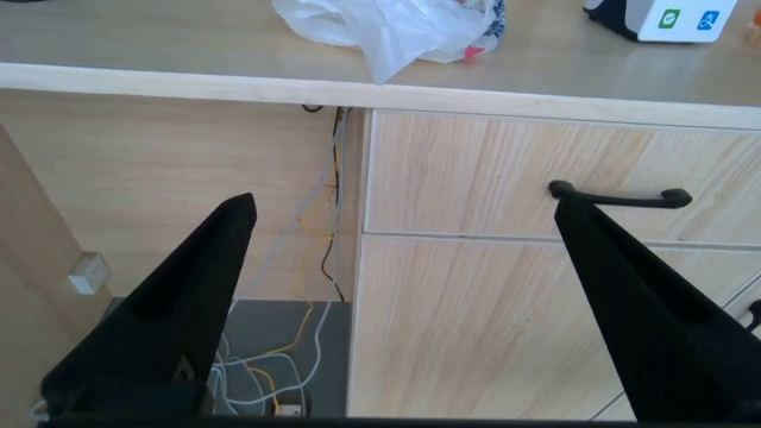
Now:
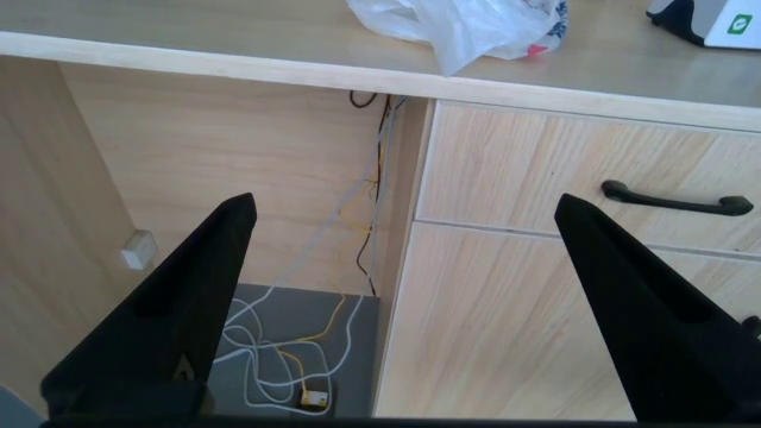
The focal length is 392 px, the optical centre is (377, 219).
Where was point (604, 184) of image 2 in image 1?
[551, 185]
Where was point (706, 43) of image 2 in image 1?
[640, 38]
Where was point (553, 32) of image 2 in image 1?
[491, 32]
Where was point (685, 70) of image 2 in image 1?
[621, 66]
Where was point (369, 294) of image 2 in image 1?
[337, 300]
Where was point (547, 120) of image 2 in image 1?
[488, 124]
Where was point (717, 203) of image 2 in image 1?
[659, 197]
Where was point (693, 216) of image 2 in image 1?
[639, 211]
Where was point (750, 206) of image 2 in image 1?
[690, 198]
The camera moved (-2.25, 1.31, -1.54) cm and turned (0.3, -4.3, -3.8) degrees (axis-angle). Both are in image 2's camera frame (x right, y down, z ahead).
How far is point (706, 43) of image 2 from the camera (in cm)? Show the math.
In image 1: (640, 38)
Lens distortion: small
Without the rotation = (640, 38) rotated by (-0.3, 4.3, 3.8) degrees = (697, 50)
Parallax in x = 697 - 706 = -9 px, too small to triangulate
Depth: about 37.9 cm
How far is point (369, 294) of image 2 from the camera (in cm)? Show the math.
In image 1: (337, 300)
Lens distortion: small
Without the rotation = (337, 300) rotated by (-0.3, 4.3, 3.8) degrees = (361, 300)
Parallax in x = 361 - 369 = -8 px, too small to triangulate
Depth: about 122.1 cm
